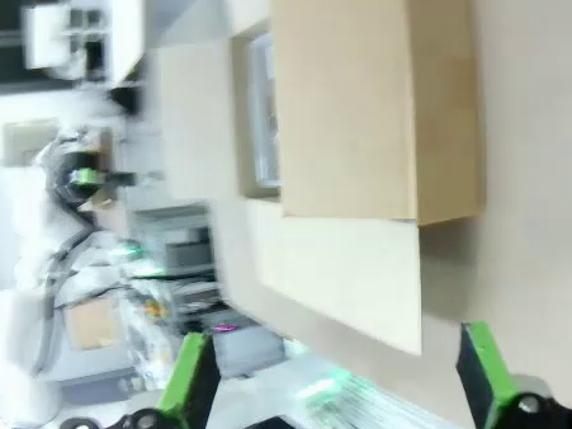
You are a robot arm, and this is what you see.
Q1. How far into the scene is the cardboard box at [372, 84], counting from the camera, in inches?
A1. approximately 15.1 in

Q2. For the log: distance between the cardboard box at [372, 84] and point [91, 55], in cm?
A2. approximately 411.3 cm

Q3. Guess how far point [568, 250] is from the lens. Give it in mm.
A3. approximately 351 mm

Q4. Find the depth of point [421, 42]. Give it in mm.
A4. approximately 366 mm

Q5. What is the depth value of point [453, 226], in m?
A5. approximately 0.467 m

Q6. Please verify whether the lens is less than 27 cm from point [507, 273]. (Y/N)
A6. N

